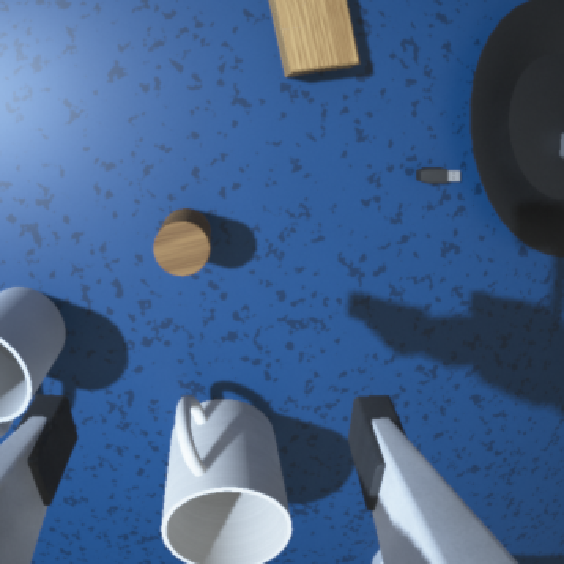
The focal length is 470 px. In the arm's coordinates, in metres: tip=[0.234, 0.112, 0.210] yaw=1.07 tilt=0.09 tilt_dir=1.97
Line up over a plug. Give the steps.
Plug: pixel (437, 175)
Where the gripper would land: (211, 240)
Gap right in the image ≈ 0.166 m
Gap up in the image ≈ 0.052 m
Image right, in the arm's axes = (cos(yaw), sin(yaw)) = (cos(1.07), sin(1.07)) = (0.480, 0.877)
Image up, in the arm's axes = (-sin(yaw), cos(yaw)) = (-0.877, 0.480)
Move = gap right × image right + gap up × image up = 0.166 × (0.480, 0.877) + 0.052 × (-0.877, 0.480) = (0.034, 0.171) m
Target = tip + move = (0.234, 0.112) + (0.034, 0.171) = (0.268, 0.283) m
Length of the move = √(0.034² + 0.171²) = 0.174 m
Lined up to begin with (within 0.02 m)? 0.174 ≥ 0.02, so no
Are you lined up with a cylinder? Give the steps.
Cylinder: pixel (183, 243)
Where the gripper would land: (211, 240)
Gap right in the image ≈ -0.017 m
Gap up in the image ≈ 0.011 m
Image right, in the arm's axes = (cos(yaw), sin(yaw)) = (cos(1.07), sin(1.07)) = (0.480, 0.877)
Image up, in the arm's axes = (-sin(yaw), cos(yaw)) = (-0.877, 0.480)
Move = gap right × image right + gap up × image up = -0.017 × (0.480, 0.877) + 0.011 × (-0.877, 0.480) = (-0.018, -0.010) m
Target = tip + move = (0.234, 0.112) + (-0.018, -0.010) = (0.216, 0.102) m
Length of the move = √((-0.018)² + (-0.010)²) = 0.021 m
Lined up (within 0.02 m)? 0.021 ≥ 0.02, so no
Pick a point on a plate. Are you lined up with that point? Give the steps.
Plate: pixel (544, 98)
Where the gripper would land: (211, 240)
Gap right in the image ≈ 0.273 m
Gap up in the image ≈ 0.124 m
Image right, in the arm's axes = (cos(yaw), sin(yaw)) = (cos(1.07), sin(1.07)) = (0.480, 0.877)
Image up, in the arm's axes = (-sin(yaw), cos(yaw)) = (-0.877, 0.480)
Move = gap right × image right + gap up × image up = 0.273 × (0.480, 0.877) + 0.124 × (-0.877, 0.480) = (0.022, 0.299) m
Target = tip + move = (0.234, 0.112) + (0.022, 0.299) = (0.256, 0.411) m
Length of the move = √(0.022² + 0.299²) = 0.300 m
Lined up (within 0.02 m)? 0.300 ≥ 0.02, so no
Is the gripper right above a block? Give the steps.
Block: pixel (311, 19)
Where the gripper would land: (211, 240)
Gap right in the image ≈ 0.066 m
Gap up in the image ≈ 0.156 m
Image right, in the arm's axes = (cos(yaw), sin(yaw)) = (cos(1.07), sin(1.07)) = (0.480, 0.877)
Image up, in the arm's axes = (-sin(yaw), cos(yaw)) = (-0.877, 0.480)
Move = gap right × image right + gap up × image up = 0.066 × (0.480, 0.877) + 0.156 × (-0.877, 0.480) = (-0.105, 0.133) m
Target = tip + move = (0.234, 0.112) + (-0.105, 0.133) = (0.129, 0.245) m
Length of the move = √((-0.105)² + 0.133²) = 0.169 m
Lined up (within 0.02 m)? 0.169 ≥ 0.02, so no
